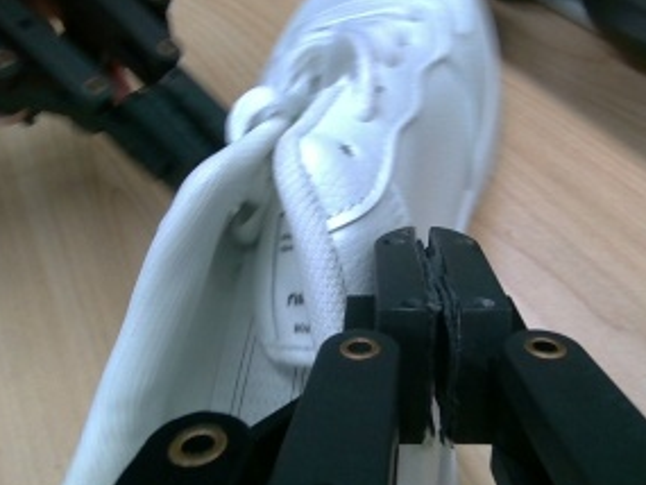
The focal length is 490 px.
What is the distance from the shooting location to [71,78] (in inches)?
5.87

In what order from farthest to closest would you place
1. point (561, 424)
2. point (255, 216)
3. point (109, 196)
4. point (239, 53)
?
point (239, 53), point (109, 196), point (255, 216), point (561, 424)

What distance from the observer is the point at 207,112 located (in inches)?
6.65

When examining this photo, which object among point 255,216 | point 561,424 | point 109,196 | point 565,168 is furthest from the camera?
point 109,196

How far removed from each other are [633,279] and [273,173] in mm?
129

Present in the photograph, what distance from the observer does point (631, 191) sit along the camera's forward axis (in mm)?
177

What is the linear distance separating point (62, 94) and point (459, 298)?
0.13 metres

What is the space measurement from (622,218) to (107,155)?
258mm

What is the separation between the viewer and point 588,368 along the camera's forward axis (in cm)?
6.2

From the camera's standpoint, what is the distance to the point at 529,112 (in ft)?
0.69

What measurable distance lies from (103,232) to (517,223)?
0.20 metres

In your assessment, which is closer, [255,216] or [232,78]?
[255,216]

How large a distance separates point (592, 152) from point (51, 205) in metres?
0.27

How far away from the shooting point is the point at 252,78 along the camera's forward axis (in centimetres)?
28.2

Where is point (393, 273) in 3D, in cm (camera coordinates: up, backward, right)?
(-0.6, -8.9, 1.3)

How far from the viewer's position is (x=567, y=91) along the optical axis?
8.26 inches

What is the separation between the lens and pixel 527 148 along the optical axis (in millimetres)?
202

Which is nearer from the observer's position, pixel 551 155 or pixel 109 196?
pixel 551 155

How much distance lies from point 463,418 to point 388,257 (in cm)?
3.3

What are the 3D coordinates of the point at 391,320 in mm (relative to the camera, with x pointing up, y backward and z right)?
(-12, -77, 11)

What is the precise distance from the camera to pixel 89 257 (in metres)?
0.25

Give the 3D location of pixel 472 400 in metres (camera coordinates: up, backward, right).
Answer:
(-0.025, -0.075, 0.023)

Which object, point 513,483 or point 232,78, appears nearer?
point 513,483
